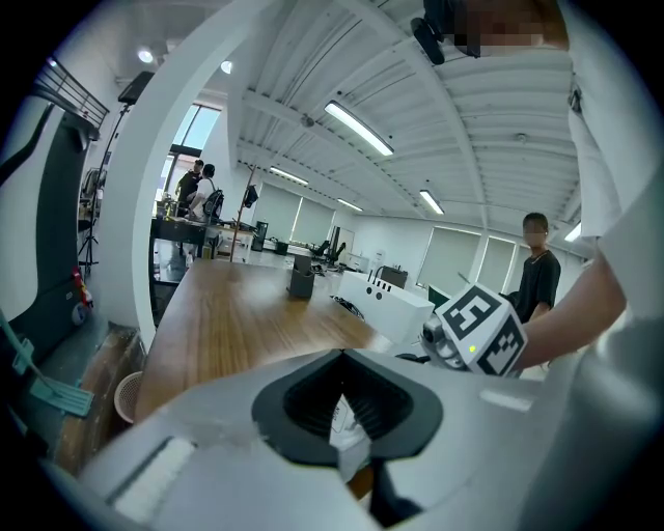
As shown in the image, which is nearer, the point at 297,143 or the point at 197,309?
the point at 197,309

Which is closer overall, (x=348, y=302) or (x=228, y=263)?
(x=228, y=263)

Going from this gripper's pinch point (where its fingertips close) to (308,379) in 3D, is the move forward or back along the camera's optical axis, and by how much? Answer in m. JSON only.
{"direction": "back", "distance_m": 0.037}

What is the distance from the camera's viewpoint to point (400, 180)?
10.464ft

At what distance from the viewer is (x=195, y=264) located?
1.832 feet

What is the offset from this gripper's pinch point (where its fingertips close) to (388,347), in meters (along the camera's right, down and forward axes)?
(0.149, 0.182, 0.316)

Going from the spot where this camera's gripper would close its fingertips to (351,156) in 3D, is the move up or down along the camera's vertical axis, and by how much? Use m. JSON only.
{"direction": "up", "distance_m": 2.144}

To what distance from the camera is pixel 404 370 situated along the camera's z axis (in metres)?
0.071

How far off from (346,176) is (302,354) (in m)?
4.508

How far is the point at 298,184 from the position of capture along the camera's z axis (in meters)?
4.422

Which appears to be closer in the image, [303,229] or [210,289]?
[210,289]

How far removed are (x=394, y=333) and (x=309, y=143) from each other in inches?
152.35

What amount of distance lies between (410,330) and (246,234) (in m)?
3.295

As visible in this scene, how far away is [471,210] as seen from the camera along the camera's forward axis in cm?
295.8

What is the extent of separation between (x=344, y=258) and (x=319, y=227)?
4.317ft

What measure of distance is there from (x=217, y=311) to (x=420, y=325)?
2.376 meters

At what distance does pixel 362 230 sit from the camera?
16.713 feet

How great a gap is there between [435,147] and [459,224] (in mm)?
2795

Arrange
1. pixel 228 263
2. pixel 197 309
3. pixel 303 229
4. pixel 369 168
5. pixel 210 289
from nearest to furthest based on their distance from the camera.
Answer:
pixel 197 309
pixel 210 289
pixel 228 263
pixel 369 168
pixel 303 229

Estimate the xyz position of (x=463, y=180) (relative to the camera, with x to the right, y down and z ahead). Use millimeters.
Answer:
(2373, -1650, 2214)

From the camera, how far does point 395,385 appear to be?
0.062m

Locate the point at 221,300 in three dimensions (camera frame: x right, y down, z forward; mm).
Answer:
(-338, 92, 399)

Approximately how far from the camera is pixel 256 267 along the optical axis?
84.3cm

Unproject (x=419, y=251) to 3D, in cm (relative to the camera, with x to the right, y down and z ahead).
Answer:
(250.1, -53.0, 434.2)

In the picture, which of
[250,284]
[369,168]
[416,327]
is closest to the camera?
[250,284]

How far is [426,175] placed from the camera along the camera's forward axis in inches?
101.72

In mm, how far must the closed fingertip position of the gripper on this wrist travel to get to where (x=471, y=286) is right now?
161
